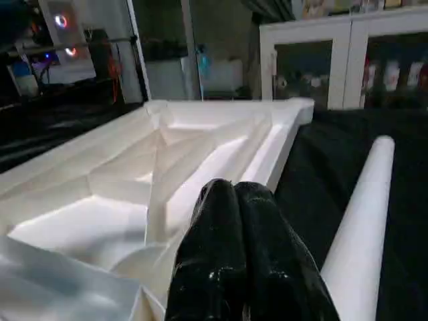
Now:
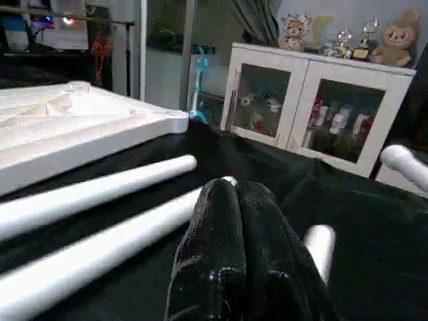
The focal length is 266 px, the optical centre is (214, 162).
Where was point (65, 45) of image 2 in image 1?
[74, 78]
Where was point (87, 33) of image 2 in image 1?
[91, 60]
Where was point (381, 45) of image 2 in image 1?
out of view
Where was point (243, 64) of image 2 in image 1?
[275, 45]
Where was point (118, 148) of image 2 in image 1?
[287, 150]
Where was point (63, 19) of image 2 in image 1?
[66, 50]
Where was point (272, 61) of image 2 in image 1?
[308, 34]
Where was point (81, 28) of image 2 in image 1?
[84, 56]
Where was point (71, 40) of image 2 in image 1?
[79, 71]
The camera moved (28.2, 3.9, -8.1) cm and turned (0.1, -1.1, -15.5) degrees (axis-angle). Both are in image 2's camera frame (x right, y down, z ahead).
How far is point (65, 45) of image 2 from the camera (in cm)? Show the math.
Match in image 1: (74, 78)
Lens distortion: small
Without the rotation = (74, 78) rotated by (-0.1, 1.1, 15.5) degrees = (108, 46)
Shift in x = 108 − 65 = 43 px
Pixels from centre = 108 − 214 = -106 px
Depth = (focal length × move right − pixels from centre × move ahead) / shift = (266 × 28.2 − (-106) × (-8.1)) / 43 = (7501.2 − 858.6) / 43 = 6642.6 / 43 = 154.5 cm
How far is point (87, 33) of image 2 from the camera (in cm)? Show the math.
Match in image 1: (91, 60)
Lens distortion: small
Without the rotation = (91, 60) rotated by (-0.1, 1.1, 15.5) degrees = (128, 33)
Shift in x = 128 − 87 = 41 px
Pixels from centre = 128 − 214 = -86 px
Depth = (focal length × move right − pixels from centre × move ahead) / shift = (266 × 28.2 − (-86) × (-8.1)) / 41 = (7501.2 − 696.6) / 41 = 6804.6 / 41 = 166.0 cm
